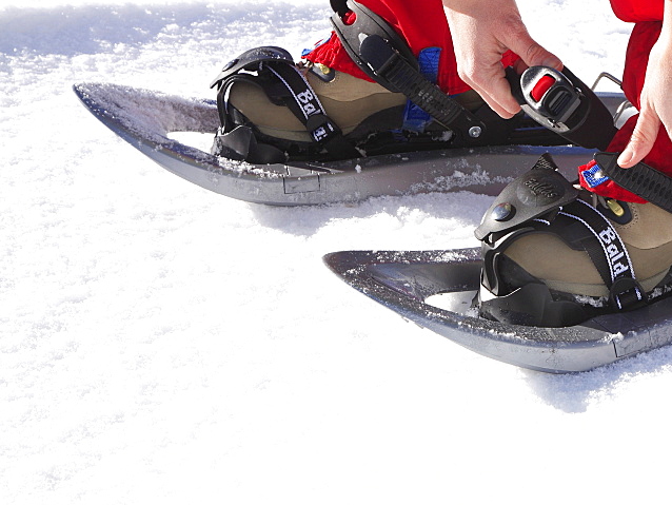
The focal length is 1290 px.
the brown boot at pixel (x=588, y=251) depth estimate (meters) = 1.108
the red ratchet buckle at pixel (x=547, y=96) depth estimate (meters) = 1.112
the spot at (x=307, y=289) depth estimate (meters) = 1.241
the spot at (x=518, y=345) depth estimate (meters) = 1.065
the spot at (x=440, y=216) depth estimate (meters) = 1.368
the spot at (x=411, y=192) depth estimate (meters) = 1.417
